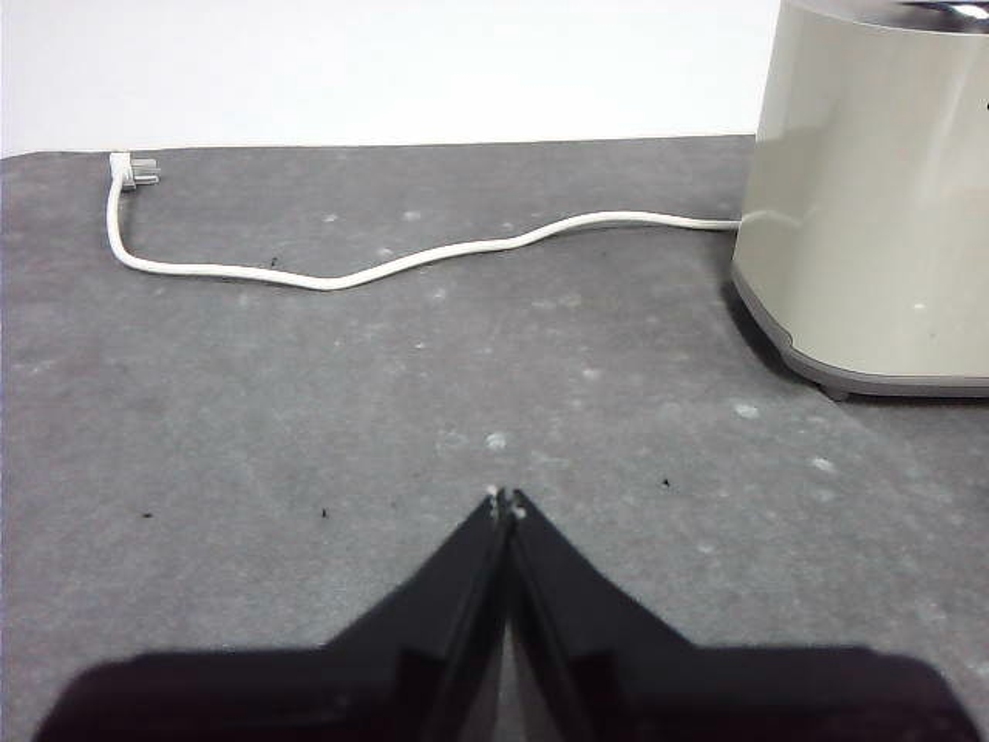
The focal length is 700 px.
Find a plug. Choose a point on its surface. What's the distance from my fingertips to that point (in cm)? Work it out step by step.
Where the fingertips would meet: pixel (505, 513), depth ~ 13.3 cm
Plug: pixel (139, 170), depth ~ 62.8 cm
Ahead = object depth - fingertip depth = 62.8 - 13.3 = 49.5 cm
Right of the fingertips ~ -32.6 cm
Down from the fingertips ~ -20.6 cm
Straight-line distance = sqrt(ahead**2 + right**2 + down**2) = sqrt(49.5**2 + (-32.6)**2 + (-20.6)**2) = 62.7 cm
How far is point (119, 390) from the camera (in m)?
0.37
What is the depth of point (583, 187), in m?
0.62
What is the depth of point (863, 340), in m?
0.33
